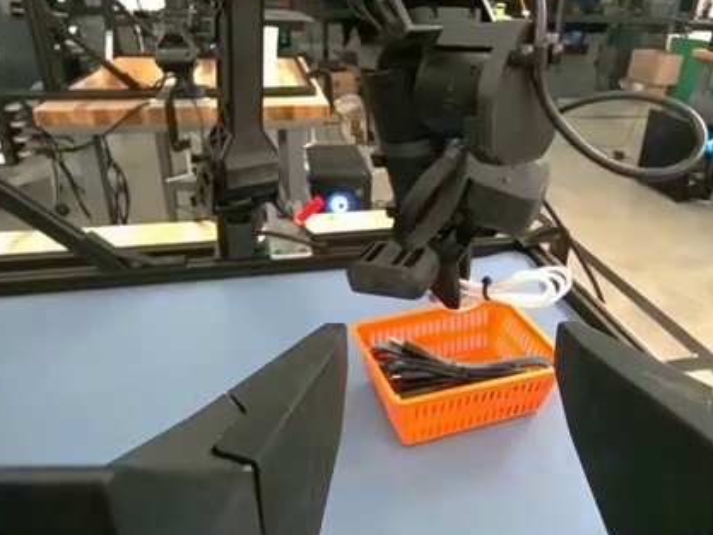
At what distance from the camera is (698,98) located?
3.11 metres

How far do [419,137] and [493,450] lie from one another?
0.24m

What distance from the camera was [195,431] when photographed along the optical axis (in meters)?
0.07

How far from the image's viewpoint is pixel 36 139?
1.70 meters

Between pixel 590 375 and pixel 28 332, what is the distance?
621 mm

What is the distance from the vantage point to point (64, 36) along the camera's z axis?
1.84m

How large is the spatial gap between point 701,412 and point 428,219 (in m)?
0.28

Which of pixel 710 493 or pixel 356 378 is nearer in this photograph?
pixel 710 493

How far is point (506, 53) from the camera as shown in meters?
0.27

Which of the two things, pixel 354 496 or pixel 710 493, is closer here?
pixel 710 493

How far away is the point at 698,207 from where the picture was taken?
290.8 cm

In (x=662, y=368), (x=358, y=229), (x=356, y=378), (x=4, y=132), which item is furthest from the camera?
(x=4, y=132)

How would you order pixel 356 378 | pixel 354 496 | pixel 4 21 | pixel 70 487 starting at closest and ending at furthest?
pixel 70 487, pixel 354 496, pixel 356 378, pixel 4 21

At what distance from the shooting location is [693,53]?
310.6 cm

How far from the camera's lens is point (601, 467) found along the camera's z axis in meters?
0.09

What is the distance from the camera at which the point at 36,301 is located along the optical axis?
25.47 inches

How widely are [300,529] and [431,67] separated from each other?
274 mm

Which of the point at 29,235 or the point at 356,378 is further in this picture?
the point at 29,235

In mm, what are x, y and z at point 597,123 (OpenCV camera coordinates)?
(1917, -1142, 4303)

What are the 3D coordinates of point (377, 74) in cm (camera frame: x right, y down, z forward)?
(1.3, -11.3, 32.9)

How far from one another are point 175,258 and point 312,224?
18.4 cm

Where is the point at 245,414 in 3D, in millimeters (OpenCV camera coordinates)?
(-13, 18, 72)

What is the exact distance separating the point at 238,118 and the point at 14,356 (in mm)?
306
